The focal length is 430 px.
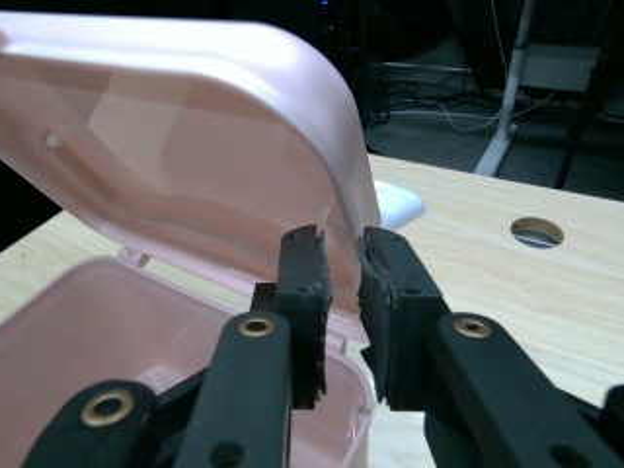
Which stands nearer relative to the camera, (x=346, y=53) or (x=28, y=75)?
(x=28, y=75)

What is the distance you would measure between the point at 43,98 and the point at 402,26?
86.26 inches

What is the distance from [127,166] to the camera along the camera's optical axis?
0.211m

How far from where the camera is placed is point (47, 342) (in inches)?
10.52

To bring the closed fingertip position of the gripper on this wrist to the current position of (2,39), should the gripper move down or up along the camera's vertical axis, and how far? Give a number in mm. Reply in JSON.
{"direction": "up", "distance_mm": 60}

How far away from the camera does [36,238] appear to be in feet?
1.697

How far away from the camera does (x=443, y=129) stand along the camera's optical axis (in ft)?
6.106

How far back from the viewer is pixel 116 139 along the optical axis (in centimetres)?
19.5

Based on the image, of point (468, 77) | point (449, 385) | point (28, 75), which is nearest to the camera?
point (449, 385)

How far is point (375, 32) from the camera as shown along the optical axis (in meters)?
1.589

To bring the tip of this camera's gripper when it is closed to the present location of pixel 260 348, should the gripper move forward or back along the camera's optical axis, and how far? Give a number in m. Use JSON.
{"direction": "back", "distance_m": 0.047}

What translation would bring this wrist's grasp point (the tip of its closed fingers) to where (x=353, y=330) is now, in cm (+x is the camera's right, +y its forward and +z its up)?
(1.3, 8.7, -3.9)

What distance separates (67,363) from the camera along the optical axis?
0.280m

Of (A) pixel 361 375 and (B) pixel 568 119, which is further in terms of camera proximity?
(B) pixel 568 119

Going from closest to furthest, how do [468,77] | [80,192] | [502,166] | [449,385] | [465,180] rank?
1. [449,385]
2. [80,192]
3. [465,180]
4. [502,166]
5. [468,77]

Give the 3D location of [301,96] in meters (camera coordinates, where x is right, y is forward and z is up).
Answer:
(-0.002, 0.089, 0.029)

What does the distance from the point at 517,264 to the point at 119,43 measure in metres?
0.403

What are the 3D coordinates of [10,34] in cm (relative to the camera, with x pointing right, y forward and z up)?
(-8.6, 11.8, 5.7)

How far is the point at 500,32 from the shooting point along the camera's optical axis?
161.8 centimetres

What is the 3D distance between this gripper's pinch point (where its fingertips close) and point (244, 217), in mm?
106

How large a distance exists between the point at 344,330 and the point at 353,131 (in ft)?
0.396

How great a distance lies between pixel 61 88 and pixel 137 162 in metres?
0.046

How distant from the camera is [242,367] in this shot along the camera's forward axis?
61 mm

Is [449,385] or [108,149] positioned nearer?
[449,385]

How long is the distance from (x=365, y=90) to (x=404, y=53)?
0.657 meters

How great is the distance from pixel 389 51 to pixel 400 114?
43.3 centimetres

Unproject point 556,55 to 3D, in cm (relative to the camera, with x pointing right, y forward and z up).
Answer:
(81.5, 141.8, 59.5)
